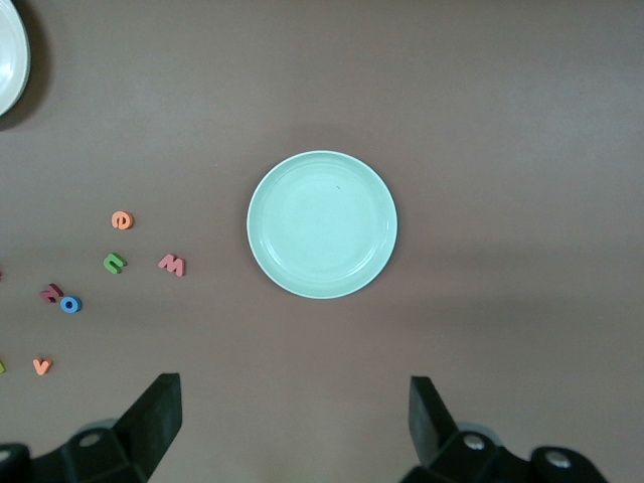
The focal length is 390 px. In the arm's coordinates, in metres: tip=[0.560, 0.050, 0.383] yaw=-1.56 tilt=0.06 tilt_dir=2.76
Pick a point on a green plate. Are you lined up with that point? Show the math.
Green plate: at (322, 224)
Going straight down, the gripper lands at: (320, 239)
Gap right in the image ≈ 0.004 m
Gap up in the image ≈ 0.021 m
Image right, in the arm's axes = (cos(yaw), sin(yaw)) = (cos(-1.56), sin(-1.56)) = (0.011, -1.000)
Image up, in the arm's axes = (-sin(yaw), cos(yaw)) = (1.000, 0.011)
Move = gap right · image right + gap up · image up = 0.004 · (0.011, -1.000) + 0.021 · (1.000, 0.011) = (0.021, -0.004) m
Target = tip + move = (0.560, 0.050) + (0.021, -0.004) = (0.581, 0.046) m
Length of the move = √(0.021² + (-0.004)²) = 0.021 m
Lined up (within 0.02 m)? 0.021 ≥ 0.02, so no
